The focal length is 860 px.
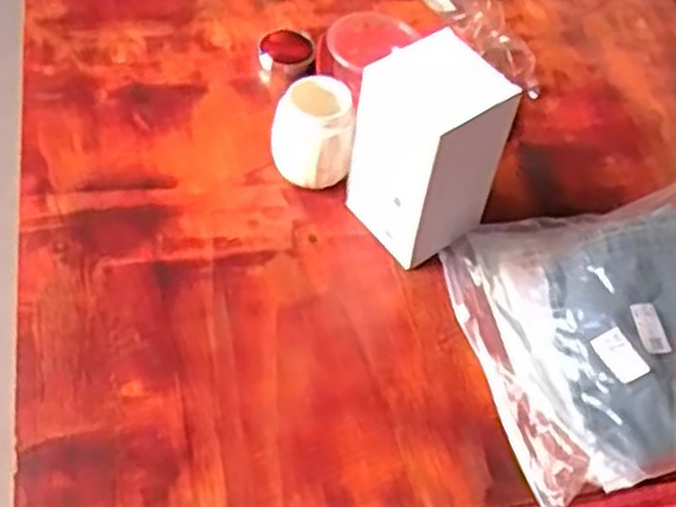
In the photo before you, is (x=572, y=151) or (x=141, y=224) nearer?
(x=141, y=224)

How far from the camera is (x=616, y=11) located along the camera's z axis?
123.5cm

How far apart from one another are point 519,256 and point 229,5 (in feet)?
1.741

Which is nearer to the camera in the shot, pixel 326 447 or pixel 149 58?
pixel 326 447

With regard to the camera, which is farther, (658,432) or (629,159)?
(629,159)

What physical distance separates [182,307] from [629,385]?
426 mm

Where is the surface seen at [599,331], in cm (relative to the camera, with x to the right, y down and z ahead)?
(24.5, 7.2, 81.2)

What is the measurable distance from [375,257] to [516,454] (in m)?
0.247

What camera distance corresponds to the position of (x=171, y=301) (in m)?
0.852

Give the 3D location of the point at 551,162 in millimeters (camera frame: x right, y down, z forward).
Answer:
(253, -108, 1020)

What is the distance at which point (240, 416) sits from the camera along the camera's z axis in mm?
783

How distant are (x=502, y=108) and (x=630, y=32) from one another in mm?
511

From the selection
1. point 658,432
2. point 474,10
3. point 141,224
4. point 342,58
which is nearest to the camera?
point 658,432

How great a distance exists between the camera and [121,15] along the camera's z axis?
3.668ft

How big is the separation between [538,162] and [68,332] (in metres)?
0.563

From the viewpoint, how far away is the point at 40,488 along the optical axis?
719 millimetres

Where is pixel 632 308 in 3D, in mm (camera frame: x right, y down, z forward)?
(277, 51, 815)

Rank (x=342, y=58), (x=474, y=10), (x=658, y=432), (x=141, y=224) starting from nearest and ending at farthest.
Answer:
(x=658, y=432) < (x=141, y=224) < (x=342, y=58) < (x=474, y=10)

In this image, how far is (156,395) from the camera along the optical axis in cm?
78.8

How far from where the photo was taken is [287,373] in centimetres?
81.6

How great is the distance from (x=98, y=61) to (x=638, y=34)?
0.738 m

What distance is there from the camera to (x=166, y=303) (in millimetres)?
850

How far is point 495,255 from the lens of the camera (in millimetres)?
905
